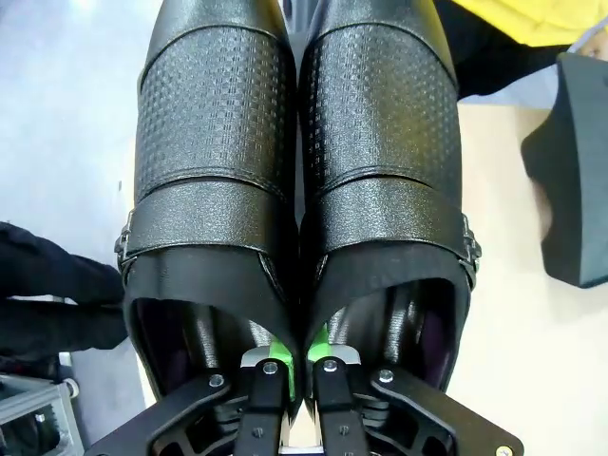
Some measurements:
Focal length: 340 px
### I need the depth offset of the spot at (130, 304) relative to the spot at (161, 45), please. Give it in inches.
About -0.9 inches

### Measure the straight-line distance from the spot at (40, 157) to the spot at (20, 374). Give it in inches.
About 39.3 inches

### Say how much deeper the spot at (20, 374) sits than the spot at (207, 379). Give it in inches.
About 36.4 inches

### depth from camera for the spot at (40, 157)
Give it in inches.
About 49.9 inches

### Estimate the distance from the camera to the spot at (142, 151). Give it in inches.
About 4.7 inches

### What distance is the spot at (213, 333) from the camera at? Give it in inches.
About 5.0 inches

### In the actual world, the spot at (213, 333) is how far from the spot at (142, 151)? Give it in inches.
About 3.0 inches

